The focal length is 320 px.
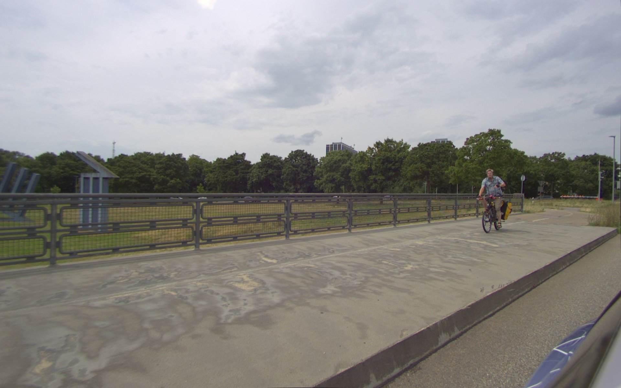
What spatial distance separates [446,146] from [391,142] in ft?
38.5

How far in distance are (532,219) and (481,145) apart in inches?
1320

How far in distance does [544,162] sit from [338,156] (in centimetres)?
4934

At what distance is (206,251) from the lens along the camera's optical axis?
36.5 m

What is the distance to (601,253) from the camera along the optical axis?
783 centimetres

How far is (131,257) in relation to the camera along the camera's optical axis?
123ft

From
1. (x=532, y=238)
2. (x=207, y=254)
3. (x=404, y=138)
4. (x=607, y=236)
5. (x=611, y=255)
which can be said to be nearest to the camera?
(x=611, y=255)

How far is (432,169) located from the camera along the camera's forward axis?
5442 centimetres

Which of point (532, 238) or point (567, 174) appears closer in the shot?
point (532, 238)

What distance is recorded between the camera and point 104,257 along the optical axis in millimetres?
37532

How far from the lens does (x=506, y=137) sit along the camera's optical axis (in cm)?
4473

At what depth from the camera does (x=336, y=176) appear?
70.1 meters

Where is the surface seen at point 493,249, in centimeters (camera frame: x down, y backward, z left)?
(124, -704, -410)

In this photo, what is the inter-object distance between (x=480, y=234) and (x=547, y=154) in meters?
87.9

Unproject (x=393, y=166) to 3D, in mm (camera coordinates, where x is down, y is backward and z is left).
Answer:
(-4379, -60422, -16474)

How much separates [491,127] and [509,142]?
432 cm

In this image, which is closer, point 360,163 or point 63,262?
point 63,262

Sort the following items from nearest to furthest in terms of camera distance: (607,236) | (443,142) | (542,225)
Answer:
(607,236) → (542,225) → (443,142)

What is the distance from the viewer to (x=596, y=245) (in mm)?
8584

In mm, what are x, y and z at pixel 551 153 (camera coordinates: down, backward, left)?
(-8643, -77585, -59164)

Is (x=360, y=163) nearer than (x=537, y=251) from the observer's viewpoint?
No

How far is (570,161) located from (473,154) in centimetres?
4883

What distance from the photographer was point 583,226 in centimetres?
1204
